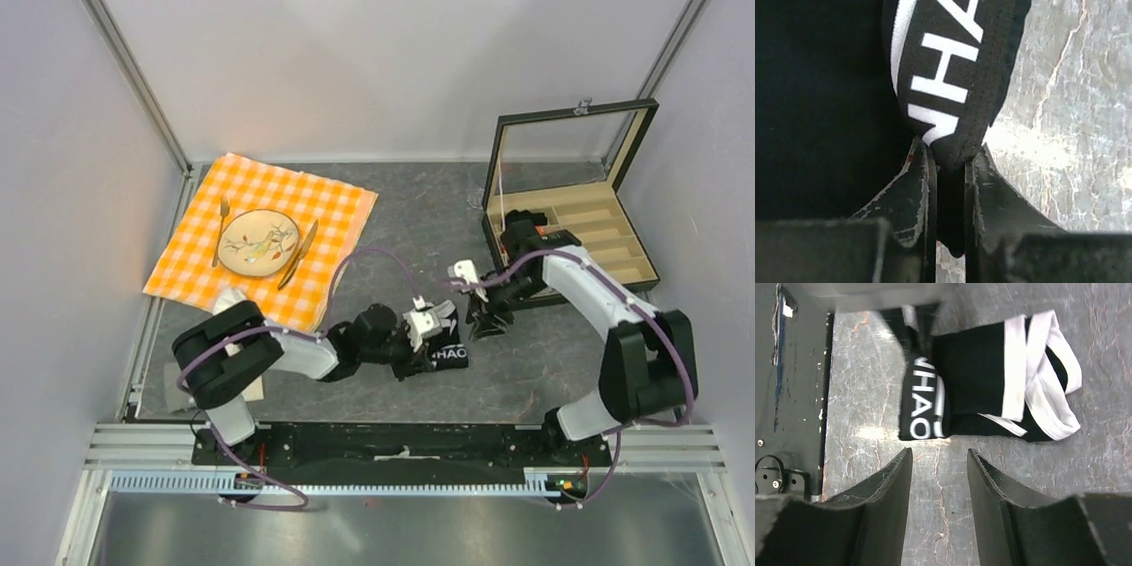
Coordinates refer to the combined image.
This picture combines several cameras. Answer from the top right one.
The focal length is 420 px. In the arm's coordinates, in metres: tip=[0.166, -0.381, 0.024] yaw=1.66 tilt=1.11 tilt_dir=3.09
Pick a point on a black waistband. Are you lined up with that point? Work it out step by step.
Black waistband: at (959, 17)
Spot straight below the gripper: (954, 147)
Gap right in the picture: about -0.007 m
Gap up in the picture: about 0.034 m
Picture right, in the arm's axes = (cos(yaw), sin(yaw)) = (cos(1.66), sin(1.66)) = (-0.089, 0.996)
Picture up, in the arm's axes = (-sin(yaw), cos(yaw)) = (-0.996, -0.089)
Move = gap right * picture right + gap up * picture up = -0.007 * (-0.089, 0.996) + 0.034 * (-0.996, -0.089) = (-0.033, -0.010) m
New position = tip + move = (0.166, -0.381) + (-0.033, -0.010) = (0.133, -0.391) m
Distance to move = sqrt((-0.033)^2 + (-0.010)^2) = 0.034 m
Lined up (within 0.02 m)? 0.034 >= 0.02, so no
